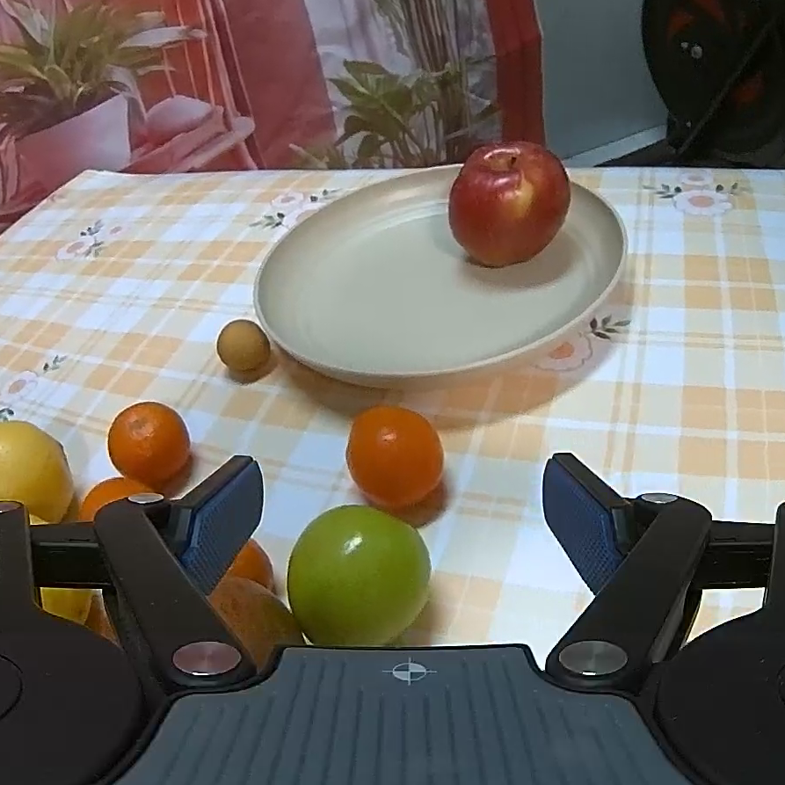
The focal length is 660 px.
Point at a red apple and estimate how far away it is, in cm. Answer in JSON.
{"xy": [507, 207], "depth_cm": 31.9}
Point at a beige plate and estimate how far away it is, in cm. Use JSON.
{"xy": [370, 290], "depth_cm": 36.0}
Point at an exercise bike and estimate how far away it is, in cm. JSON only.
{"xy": [741, 64], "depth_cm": 107.3}
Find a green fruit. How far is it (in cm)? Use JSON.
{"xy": [360, 568], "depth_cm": 18.1}
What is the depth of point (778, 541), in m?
0.075
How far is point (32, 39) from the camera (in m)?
0.593
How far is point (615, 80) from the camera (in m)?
1.442
